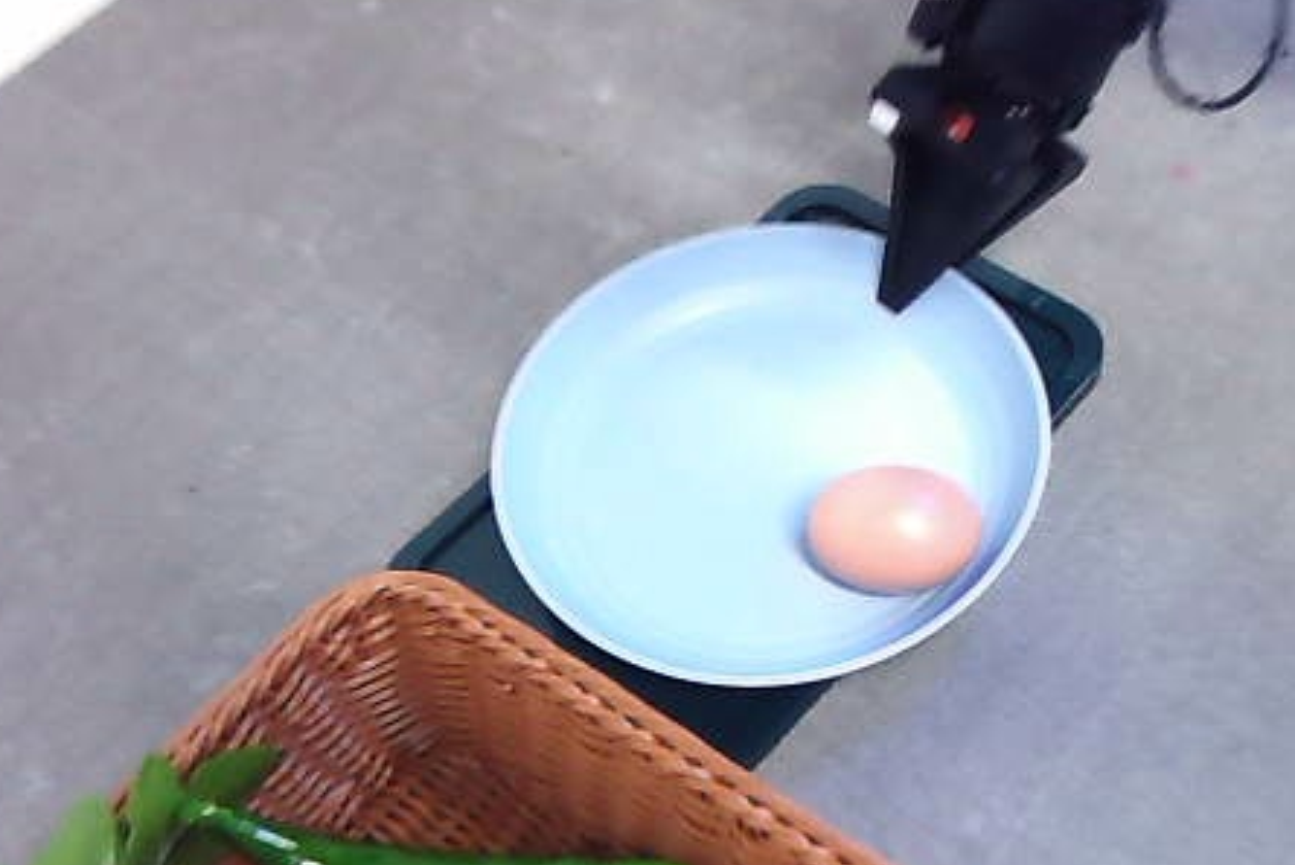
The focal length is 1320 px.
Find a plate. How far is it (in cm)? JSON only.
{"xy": [731, 371], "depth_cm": 54.6}
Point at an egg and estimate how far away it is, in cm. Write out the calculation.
Pixel: (889, 528)
Edge pixels: (807, 530), (979, 530)
Span in pixels = 979 - 807 = 172 px
Actual span ~ 6.2 cm
Distance = focal length * actual span / span in pixels = 1320 * 6.2 / 172 = 47.6 cm
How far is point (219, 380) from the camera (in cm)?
57.6
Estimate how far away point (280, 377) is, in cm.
57.4
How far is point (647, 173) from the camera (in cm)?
61.9
